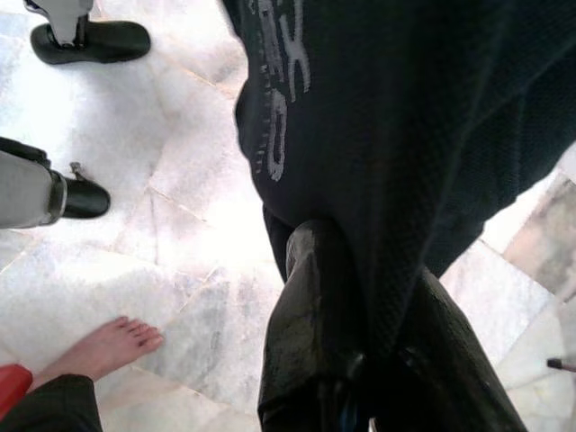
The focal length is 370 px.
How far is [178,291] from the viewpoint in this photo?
0.689 meters

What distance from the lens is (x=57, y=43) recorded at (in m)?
0.596

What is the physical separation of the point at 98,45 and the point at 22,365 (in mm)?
571

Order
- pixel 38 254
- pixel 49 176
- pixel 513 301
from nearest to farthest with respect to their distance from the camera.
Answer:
pixel 49 176
pixel 38 254
pixel 513 301

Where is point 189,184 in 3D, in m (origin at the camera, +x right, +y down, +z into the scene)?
(-0.184, -0.051, 0.684)

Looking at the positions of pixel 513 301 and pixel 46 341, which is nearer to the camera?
pixel 46 341

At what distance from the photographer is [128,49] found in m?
0.636

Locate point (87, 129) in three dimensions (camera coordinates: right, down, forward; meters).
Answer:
(-0.352, -0.147, 0.638)

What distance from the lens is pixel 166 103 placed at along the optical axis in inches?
26.33

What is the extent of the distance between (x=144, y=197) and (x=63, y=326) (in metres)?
0.270

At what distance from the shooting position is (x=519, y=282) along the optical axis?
0.953 metres

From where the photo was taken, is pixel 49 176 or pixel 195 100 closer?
pixel 49 176

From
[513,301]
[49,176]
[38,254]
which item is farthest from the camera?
[513,301]

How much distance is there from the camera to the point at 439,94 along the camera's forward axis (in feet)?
0.235

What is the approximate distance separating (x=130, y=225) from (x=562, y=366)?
1192mm

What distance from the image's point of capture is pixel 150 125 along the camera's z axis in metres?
0.661

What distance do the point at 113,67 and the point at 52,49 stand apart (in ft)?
0.304

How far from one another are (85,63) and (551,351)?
1.324 metres

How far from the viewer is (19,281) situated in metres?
0.625

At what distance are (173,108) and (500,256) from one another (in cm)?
86.4

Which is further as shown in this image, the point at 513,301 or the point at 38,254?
the point at 513,301

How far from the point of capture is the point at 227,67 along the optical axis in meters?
0.700

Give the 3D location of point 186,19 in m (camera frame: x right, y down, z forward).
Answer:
(-0.188, -0.363, 0.678)
